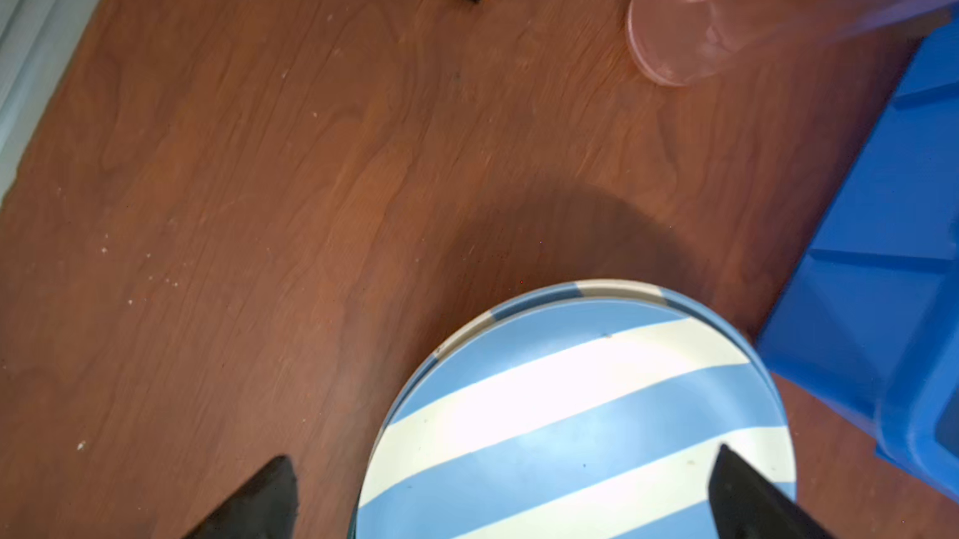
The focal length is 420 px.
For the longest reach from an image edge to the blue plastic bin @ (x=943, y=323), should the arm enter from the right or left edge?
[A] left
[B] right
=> A
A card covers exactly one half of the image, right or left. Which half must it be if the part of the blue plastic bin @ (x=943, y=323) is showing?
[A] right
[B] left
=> B
